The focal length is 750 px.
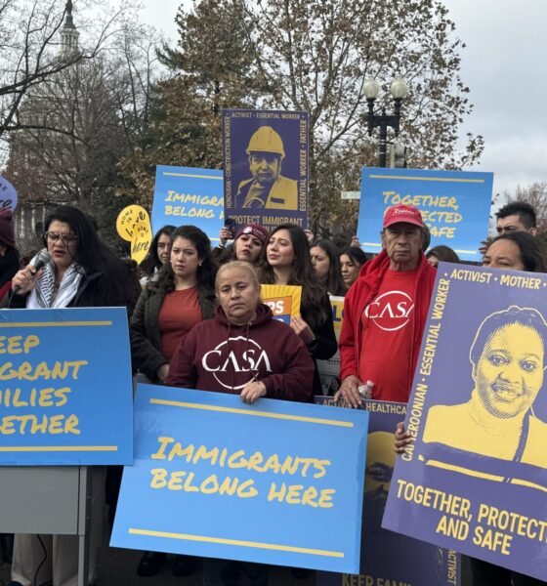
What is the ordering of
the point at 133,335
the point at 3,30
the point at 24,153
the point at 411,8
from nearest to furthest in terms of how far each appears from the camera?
the point at 133,335
the point at 411,8
the point at 3,30
the point at 24,153

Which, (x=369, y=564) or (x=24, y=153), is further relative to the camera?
(x=24, y=153)

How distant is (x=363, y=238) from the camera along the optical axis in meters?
6.97

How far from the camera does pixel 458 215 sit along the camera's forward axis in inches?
273

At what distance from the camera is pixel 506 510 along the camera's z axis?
2.44 metres

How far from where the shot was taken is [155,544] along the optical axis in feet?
9.51

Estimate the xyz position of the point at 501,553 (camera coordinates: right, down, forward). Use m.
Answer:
(0.74, 0.84, 2.42)

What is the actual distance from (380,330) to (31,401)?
5.14 ft

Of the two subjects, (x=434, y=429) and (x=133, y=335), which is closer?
(x=434, y=429)

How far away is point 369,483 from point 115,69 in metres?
35.8

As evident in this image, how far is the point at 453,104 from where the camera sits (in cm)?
1900

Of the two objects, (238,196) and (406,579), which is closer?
(406,579)

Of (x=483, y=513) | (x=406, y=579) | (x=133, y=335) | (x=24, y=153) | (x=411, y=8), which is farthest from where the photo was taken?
(x=24, y=153)

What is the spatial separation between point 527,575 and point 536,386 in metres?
0.64

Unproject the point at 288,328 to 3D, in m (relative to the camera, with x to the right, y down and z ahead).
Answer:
(0.07, 0.17, 3.47)

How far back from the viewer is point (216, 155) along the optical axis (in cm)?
1958

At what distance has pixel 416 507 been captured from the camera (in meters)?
2.65

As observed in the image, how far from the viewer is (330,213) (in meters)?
19.4

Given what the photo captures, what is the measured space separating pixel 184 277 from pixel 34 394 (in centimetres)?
152

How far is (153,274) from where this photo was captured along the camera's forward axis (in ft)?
18.2

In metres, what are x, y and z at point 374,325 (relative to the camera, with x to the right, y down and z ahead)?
(0.47, 0.15, 3.48)

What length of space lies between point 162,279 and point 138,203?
1946 cm

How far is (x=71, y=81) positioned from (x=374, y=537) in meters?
32.9
